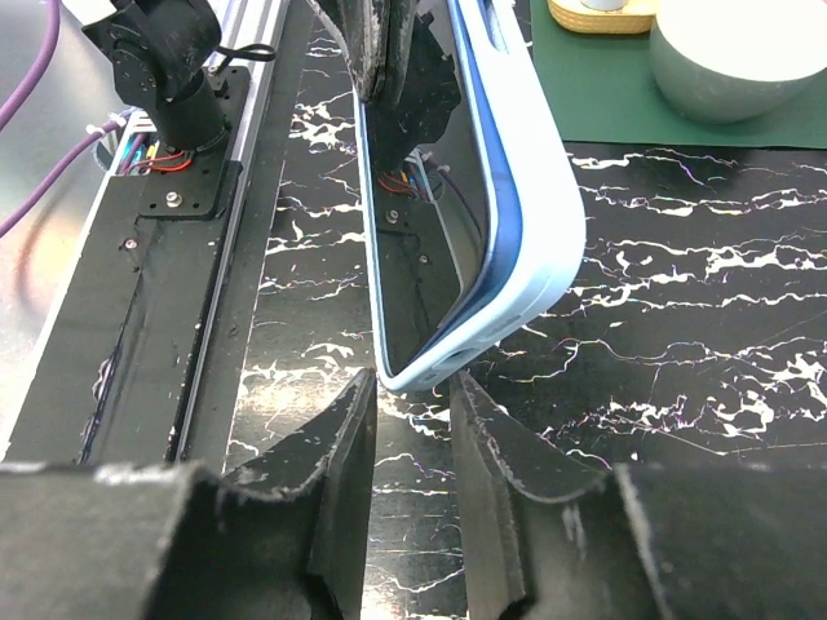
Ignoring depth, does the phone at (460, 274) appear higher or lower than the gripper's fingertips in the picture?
higher

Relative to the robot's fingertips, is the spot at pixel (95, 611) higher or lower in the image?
lower

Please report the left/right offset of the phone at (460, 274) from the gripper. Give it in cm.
0.9 centimeters right

